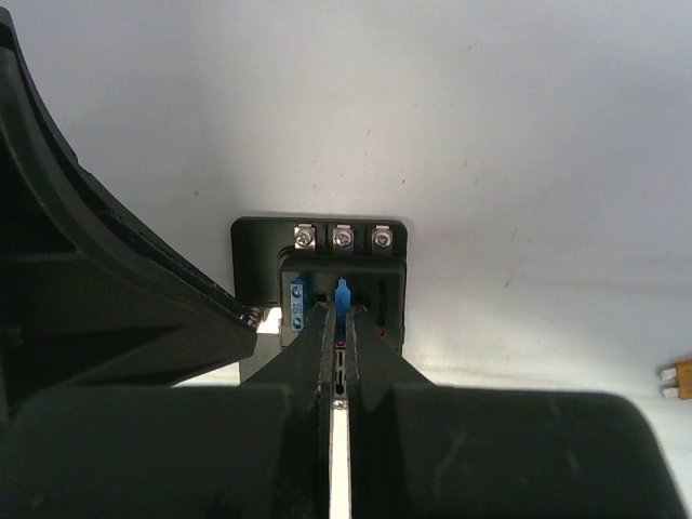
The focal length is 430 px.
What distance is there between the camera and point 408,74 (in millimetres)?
155

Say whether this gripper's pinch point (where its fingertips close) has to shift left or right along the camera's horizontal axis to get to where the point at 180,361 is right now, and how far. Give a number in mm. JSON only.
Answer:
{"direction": "left", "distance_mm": 49}

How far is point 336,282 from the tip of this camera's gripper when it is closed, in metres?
0.017

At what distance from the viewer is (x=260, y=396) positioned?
0.033m

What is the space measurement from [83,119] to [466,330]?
17.9 cm

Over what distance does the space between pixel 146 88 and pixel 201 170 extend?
0.036 meters

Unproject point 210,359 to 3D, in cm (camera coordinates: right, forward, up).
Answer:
(-4.8, 14.7, -3.4)

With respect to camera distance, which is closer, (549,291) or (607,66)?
(607,66)

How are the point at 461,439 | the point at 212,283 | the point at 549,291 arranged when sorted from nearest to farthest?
the point at 461,439, the point at 212,283, the point at 549,291

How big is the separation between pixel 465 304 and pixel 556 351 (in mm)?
47

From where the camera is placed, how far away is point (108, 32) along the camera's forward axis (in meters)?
0.156

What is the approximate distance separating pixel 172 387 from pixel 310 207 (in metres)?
0.141

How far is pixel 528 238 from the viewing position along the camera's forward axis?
171mm

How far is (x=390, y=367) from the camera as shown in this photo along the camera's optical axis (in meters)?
0.088

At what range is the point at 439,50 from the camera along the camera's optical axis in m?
0.153

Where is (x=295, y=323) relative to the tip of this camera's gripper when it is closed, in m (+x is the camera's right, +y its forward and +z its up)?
(-0.015, 0.019, -0.006)

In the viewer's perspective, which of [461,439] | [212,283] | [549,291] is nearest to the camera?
[461,439]

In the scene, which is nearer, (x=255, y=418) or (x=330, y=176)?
(x=255, y=418)

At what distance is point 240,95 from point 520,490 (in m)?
0.162

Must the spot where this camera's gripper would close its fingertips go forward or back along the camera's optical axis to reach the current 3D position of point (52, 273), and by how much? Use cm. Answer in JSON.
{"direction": "back", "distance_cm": 5.6}

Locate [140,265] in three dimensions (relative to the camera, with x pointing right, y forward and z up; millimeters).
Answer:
(-56, 114, -1)

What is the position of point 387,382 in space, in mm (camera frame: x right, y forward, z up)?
(7, 80, -23)

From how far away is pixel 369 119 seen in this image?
0.161 metres

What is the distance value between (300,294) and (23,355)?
0.291ft

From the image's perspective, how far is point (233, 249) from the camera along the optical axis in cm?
17.5

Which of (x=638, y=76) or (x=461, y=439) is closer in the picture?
(x=461, y=439)

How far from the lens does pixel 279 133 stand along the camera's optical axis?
0.537 feet
